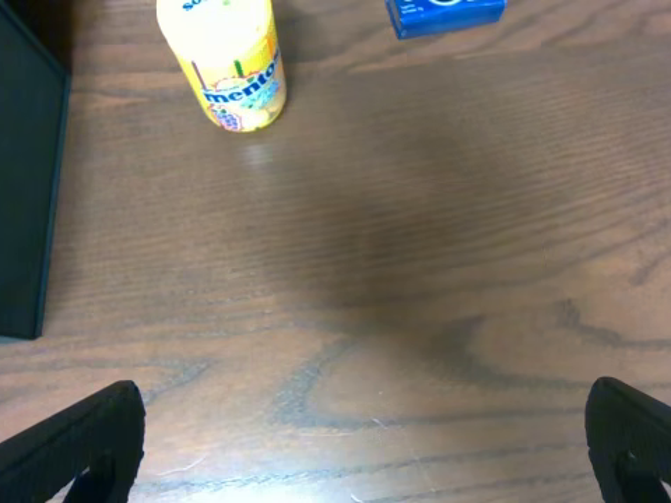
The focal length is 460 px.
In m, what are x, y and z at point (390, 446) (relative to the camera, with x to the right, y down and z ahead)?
(0.030, 0.107, 0.247)

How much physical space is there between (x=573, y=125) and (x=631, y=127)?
4.0cm

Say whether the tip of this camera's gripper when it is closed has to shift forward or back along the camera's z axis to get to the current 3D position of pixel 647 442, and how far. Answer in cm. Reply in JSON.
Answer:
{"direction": "back", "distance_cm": 2.4}

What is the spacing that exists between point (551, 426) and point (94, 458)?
23.9 centimetres

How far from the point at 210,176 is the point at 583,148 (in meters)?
0.246

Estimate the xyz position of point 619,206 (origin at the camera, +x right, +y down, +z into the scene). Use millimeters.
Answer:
(183, -29, 281)

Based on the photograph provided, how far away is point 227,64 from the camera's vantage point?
23.4cm

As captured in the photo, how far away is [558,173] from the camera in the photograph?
0.947 ft

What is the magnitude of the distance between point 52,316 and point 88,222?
5.9cm

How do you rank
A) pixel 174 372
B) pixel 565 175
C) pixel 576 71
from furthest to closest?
pixel 576 71 > pixel 565 175 > pixel 174 372

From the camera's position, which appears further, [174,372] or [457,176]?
[457,176]

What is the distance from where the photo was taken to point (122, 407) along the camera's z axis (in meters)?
0.092

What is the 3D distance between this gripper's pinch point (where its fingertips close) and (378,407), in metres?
0.167

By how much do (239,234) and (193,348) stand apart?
73 millimetres

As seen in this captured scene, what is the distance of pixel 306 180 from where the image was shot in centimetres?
29.2

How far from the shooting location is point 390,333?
0.264 meters

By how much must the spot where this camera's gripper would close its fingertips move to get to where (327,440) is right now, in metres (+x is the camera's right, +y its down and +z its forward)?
(-0.009, 0.069, 0.153)

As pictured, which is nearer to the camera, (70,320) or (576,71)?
(70,320)

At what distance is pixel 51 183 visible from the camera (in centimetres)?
28.8

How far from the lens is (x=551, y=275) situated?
270 mm

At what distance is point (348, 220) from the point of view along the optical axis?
0.931 feet

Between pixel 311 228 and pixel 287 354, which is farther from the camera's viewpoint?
pixel 311 228

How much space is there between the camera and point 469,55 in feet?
1.036

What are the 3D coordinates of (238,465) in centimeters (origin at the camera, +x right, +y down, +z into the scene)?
(-5.2, 11.5, 24.6)

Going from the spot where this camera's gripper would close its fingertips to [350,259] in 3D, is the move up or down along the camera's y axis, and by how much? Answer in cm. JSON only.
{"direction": "up", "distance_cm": 3.0}

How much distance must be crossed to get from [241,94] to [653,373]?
287 millimetres

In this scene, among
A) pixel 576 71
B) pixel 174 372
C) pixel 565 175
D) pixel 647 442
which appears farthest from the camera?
pixel 576 71
